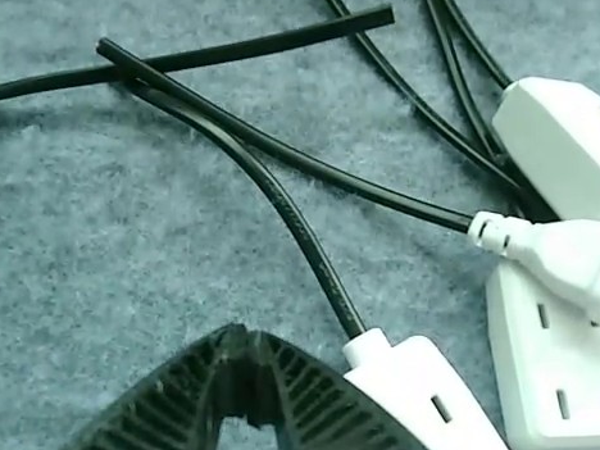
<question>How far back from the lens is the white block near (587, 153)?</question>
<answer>Somewhere near 0.151 m.</answer>
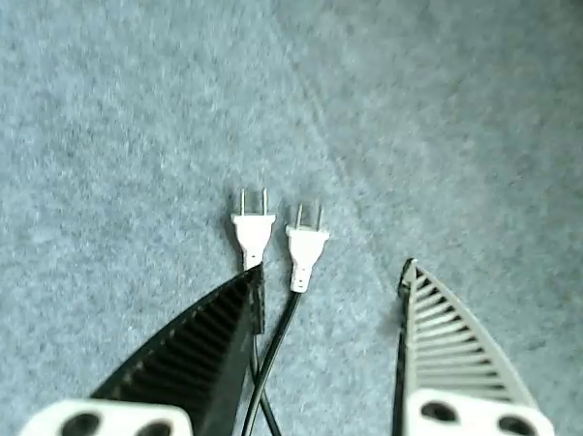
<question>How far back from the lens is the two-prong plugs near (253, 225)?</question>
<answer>Somewhere near 0.242 m.</answer>
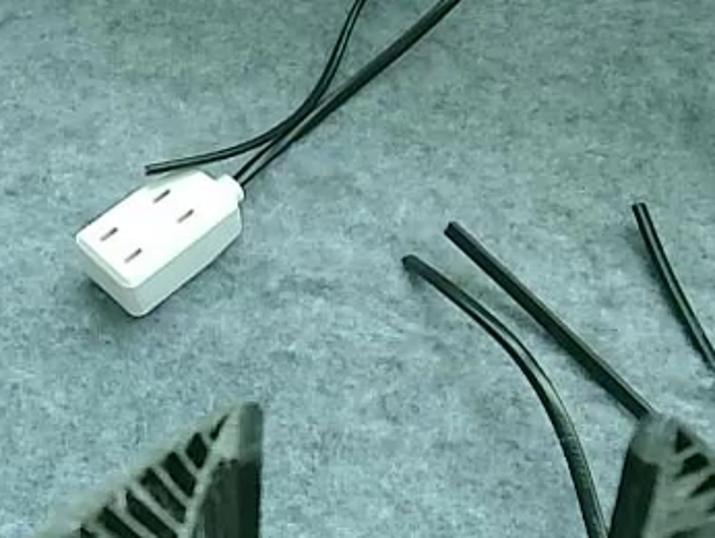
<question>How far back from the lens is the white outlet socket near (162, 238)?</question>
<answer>Somewhere near 0.295 m.</answer>
